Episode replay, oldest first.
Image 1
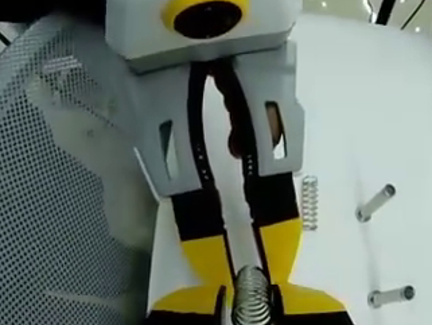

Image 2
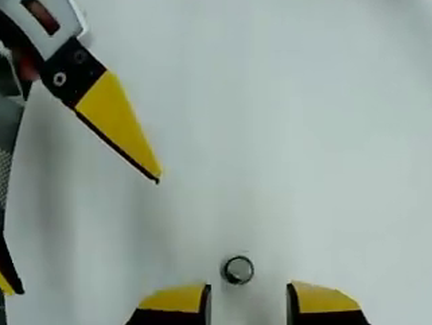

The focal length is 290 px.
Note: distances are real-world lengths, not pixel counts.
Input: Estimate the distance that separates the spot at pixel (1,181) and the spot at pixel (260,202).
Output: ~236 millimeters.
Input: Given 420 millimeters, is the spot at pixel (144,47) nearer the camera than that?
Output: Yes.
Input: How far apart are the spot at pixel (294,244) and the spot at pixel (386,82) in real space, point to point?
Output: ~196 millimeters.
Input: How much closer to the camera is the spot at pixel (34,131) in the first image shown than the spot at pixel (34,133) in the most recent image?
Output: 44 millimeters.
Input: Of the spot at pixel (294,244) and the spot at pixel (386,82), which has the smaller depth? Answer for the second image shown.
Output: The spot at pixel (294,244).
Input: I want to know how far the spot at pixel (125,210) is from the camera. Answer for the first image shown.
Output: ~265 millimeters.
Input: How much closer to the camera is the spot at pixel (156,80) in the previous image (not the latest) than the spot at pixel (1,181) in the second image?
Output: 91 millimeters.
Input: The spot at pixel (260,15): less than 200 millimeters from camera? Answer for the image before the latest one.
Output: Yes.
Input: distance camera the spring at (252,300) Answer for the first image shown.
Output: ~110 millimeters.
